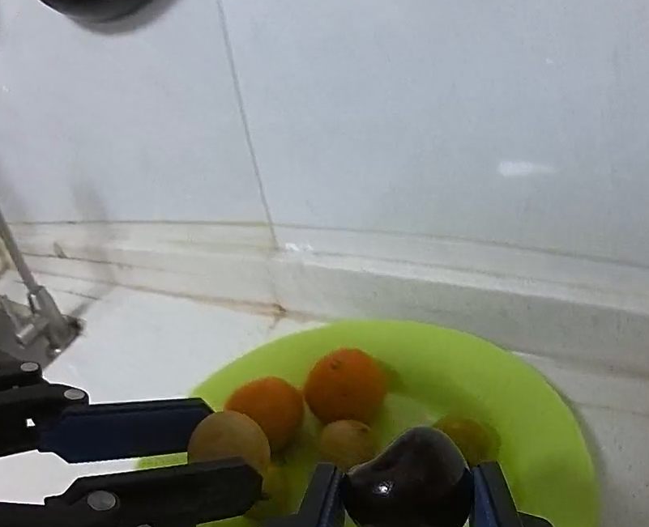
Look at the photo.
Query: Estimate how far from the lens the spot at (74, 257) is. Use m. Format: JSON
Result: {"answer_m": 0.488}
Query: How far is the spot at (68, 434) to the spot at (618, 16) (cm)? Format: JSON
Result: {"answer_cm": 25.9}
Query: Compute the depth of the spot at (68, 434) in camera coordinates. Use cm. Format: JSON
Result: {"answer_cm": 13.3}
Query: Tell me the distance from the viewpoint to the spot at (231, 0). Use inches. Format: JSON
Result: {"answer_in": 10.3}
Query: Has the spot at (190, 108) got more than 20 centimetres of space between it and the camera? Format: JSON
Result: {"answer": true}
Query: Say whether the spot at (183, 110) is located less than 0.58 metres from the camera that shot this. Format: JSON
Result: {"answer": true}
